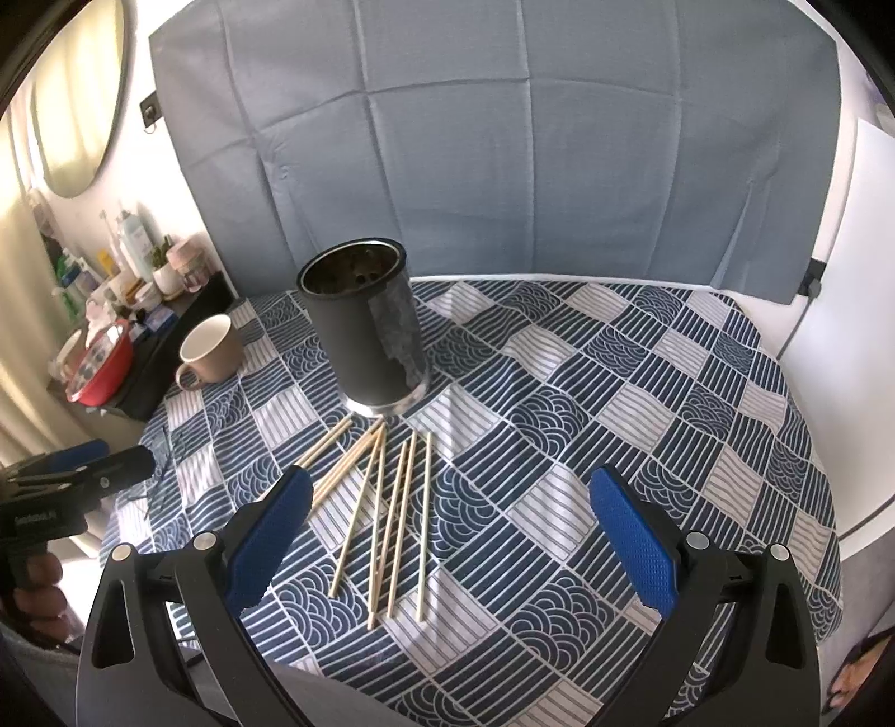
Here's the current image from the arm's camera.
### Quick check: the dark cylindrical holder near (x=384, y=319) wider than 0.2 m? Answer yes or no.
no

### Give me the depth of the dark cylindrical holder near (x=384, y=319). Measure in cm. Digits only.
30.3

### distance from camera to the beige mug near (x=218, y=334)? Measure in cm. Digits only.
45.0

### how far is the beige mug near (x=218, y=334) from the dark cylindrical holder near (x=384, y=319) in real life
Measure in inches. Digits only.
13.1

